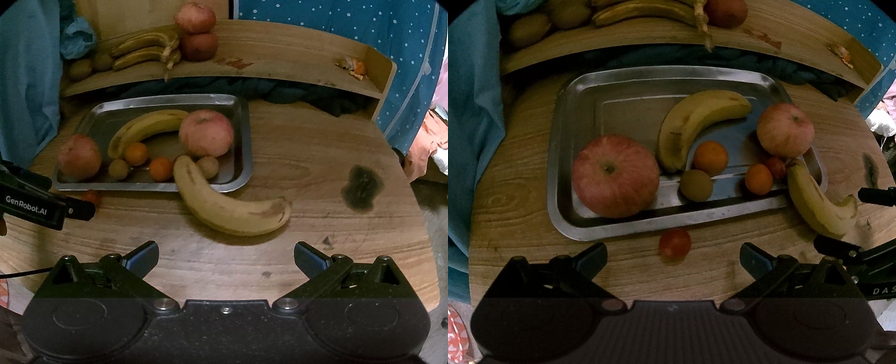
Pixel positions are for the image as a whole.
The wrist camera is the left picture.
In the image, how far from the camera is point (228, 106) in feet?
1.062

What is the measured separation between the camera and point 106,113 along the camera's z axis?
327mm

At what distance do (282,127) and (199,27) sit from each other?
21.2cm

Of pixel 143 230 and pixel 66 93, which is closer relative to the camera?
pixel 143 230

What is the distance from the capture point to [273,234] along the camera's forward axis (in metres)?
0.208

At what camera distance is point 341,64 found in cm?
31.7

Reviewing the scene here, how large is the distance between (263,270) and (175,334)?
0.514ft

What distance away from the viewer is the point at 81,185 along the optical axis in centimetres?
23.2

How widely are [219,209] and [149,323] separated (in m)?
0.146

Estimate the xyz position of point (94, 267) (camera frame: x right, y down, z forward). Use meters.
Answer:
(-0.058, 0.033, 0.074)

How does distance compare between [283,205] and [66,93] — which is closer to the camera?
[283,205]

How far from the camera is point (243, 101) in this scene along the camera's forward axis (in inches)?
12.32

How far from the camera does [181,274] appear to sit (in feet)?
0.609

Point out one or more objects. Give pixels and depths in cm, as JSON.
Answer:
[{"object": "dark stain", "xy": [361, 187], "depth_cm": 23.7}, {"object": "steel tray", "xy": [241, 145], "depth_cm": 26.1}, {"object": "raised wooden shelf", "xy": [280, 56], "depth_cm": 32.6}]

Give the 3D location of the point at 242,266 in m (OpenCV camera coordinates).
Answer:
(0.015, 0.070, 0.190)

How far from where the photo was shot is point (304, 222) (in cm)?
21.4

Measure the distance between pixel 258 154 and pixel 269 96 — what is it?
0.459 ft

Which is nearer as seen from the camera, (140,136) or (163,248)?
(163,248)
